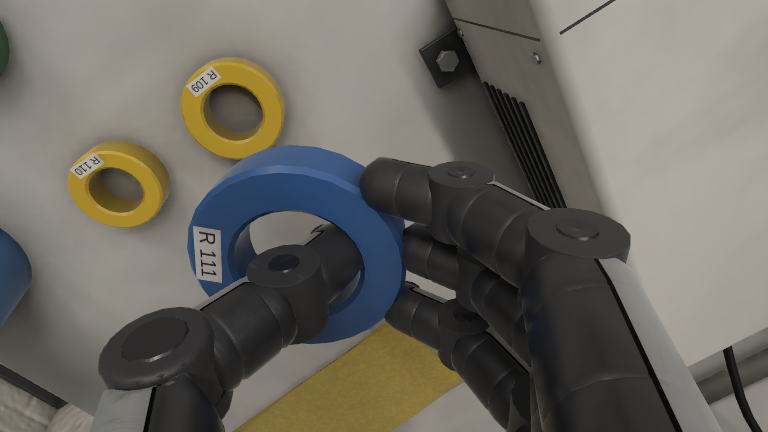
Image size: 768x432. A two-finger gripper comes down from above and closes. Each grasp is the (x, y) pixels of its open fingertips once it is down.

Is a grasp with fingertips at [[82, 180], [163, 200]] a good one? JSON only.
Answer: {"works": false, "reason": "too_narrow"}

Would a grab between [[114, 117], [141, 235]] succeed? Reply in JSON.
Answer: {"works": true}

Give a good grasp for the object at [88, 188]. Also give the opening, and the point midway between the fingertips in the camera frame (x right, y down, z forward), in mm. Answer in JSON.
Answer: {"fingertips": [[69, 142], [176, 214]], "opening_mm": 78, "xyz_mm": [-177, -24, 292]}

